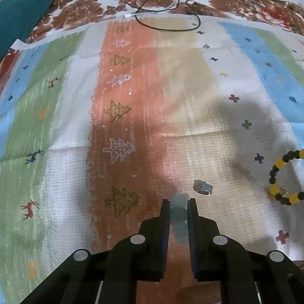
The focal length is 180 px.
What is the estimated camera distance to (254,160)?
0.23 metres

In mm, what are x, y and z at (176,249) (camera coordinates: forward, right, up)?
(180, 24, -106)

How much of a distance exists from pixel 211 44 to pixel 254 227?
15.18 inches

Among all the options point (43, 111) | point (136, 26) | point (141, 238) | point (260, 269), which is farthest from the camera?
point (136, 26)

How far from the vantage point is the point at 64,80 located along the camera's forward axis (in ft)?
1.03

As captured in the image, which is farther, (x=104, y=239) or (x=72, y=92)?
(x=72, y=92)

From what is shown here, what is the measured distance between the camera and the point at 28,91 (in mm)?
316

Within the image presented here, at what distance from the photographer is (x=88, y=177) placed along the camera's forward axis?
0.22 m

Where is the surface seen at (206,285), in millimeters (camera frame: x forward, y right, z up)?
(154, 54, -144)

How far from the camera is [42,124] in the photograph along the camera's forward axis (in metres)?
0.27

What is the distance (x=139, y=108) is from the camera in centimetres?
27.1

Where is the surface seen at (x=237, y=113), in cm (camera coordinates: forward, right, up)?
(26.3, 13.1, 6.2)

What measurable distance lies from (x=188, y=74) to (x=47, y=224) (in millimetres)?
325

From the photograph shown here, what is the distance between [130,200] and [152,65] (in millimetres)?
246

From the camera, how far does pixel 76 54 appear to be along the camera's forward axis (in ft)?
1.16

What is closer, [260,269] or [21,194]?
[260,269]

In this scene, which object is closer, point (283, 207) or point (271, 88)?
point (283, 207)

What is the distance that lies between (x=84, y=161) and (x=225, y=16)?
611 millimetres

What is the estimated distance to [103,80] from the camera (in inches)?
11.94

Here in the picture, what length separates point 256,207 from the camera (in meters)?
0.20

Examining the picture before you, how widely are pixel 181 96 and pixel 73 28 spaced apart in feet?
1.47

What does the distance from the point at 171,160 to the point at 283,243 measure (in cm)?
18.6

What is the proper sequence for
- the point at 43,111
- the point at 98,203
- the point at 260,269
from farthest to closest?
1. the point at 43,111
2. the point at 98,203
3. the point at 260,269
